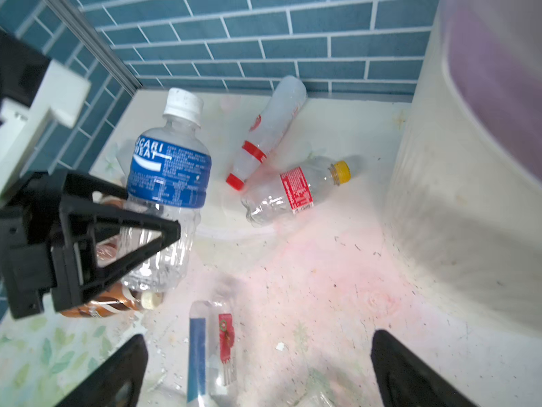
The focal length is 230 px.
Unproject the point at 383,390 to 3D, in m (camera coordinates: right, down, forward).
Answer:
(0.041, 0.065, 0.086)

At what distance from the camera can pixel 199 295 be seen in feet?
1.182

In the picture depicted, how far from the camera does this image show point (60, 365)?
0.366m

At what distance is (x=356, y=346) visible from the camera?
290 mm

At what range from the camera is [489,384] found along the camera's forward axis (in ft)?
0.829

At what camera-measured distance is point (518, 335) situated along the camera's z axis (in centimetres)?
26.3

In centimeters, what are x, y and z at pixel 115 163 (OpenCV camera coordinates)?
(-38.4, -9.0, 53.5)

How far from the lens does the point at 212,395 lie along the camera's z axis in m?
0.287

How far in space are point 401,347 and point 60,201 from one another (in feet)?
0.604

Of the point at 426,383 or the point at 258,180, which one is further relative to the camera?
the point at 258,180

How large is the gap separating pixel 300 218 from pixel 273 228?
0.153ft

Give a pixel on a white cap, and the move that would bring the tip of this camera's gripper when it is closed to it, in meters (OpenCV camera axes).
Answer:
(183, 107), offset (-0.072, -0.133, 0.108)

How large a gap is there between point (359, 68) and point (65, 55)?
2.133 ft

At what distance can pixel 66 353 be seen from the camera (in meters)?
0.371

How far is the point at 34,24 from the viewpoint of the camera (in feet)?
1.485

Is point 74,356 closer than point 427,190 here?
No

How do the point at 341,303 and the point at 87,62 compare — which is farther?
the point at 87,62

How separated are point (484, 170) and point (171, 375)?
1.350ft

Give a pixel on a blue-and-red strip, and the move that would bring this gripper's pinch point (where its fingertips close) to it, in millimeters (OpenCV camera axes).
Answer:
(208,338), offset (-79, 117, 206)
